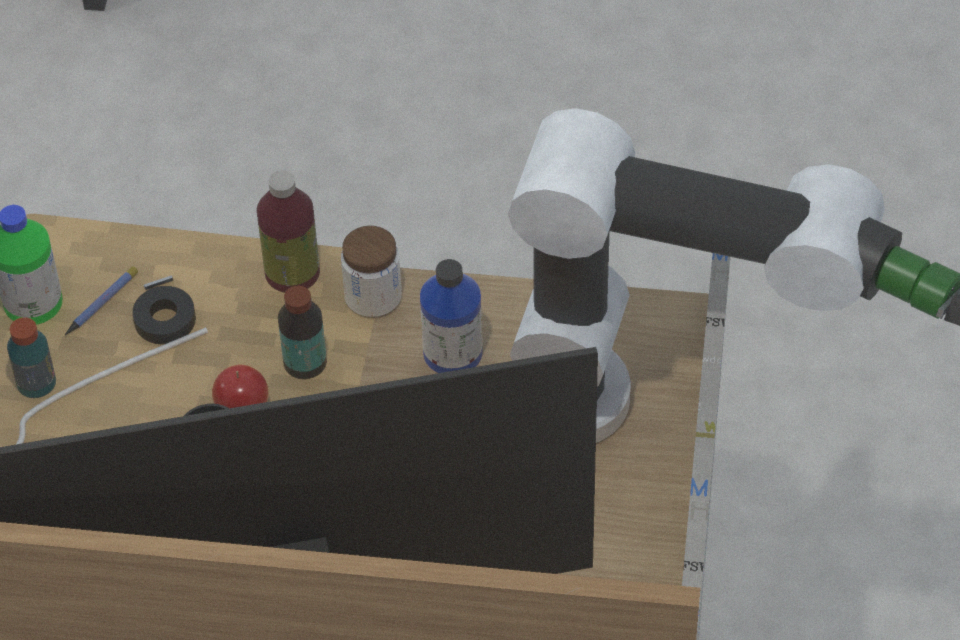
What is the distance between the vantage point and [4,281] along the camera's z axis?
3.163 meters

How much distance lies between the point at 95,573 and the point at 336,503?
0.262 m

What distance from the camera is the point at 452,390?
2.552 m

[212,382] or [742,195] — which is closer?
[742,195]

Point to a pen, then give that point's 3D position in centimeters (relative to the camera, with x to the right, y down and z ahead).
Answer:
(103,299), at (-44.0, -2.4, 322.9)

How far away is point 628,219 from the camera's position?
9.262ft

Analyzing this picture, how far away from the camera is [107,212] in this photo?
4458mm

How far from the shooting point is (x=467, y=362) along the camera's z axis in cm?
315.1

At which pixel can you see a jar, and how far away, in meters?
[371, 271], 3.148 meters

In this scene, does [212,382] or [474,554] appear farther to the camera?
[212,382]

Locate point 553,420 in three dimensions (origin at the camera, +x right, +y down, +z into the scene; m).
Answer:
(0.070, 0.095, 2.621)

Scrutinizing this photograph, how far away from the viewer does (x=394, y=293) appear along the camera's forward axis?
3.197 m

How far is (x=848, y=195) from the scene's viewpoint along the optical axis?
2873 millimetres

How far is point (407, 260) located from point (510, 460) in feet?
5.732

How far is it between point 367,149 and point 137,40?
18.51 inches

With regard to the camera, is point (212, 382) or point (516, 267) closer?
point (212, 382)

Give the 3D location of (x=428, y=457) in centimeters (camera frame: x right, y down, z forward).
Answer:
(-4.9, 13.1, 262.9)

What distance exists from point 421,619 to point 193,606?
0.212m

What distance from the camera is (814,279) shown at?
9.414 ft
